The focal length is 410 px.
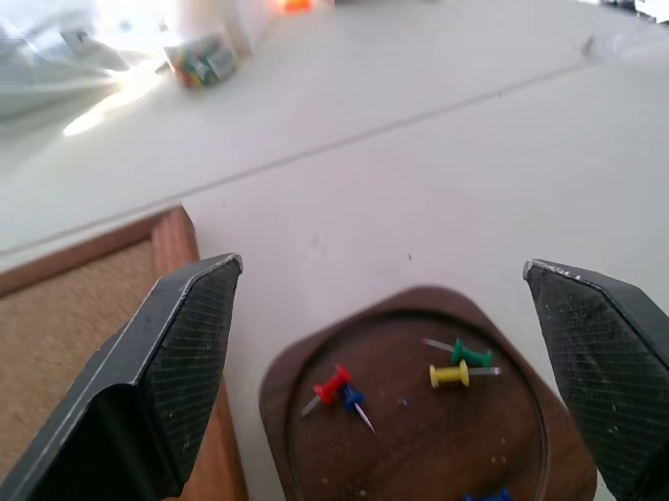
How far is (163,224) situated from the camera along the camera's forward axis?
229mm

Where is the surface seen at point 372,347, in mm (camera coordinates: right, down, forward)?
(17, 38, 161)

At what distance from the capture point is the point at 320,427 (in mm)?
142

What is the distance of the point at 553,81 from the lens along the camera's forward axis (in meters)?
0.28

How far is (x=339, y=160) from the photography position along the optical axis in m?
0.27

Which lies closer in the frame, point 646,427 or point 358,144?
point 646,427

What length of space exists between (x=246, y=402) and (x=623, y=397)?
129 millimetres

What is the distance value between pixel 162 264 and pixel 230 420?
90 millimetres

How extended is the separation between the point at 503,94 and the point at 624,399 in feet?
0.86

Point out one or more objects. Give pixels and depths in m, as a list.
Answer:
- pushpins [460,366]: 0.146 m
- tray [418,418]: 0.140 m

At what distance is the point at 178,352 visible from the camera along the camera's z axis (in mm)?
67

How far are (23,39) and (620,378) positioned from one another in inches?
19.52

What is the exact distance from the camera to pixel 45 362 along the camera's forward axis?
181mm

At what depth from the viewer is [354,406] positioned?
5.75 inches

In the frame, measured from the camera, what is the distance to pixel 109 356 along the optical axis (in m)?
0.06

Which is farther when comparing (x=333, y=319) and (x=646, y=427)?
(x=333, y=319)

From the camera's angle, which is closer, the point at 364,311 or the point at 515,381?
the point at 515,381

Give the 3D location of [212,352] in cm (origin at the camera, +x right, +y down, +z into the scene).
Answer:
(-2.3, 2.0, 8.0)
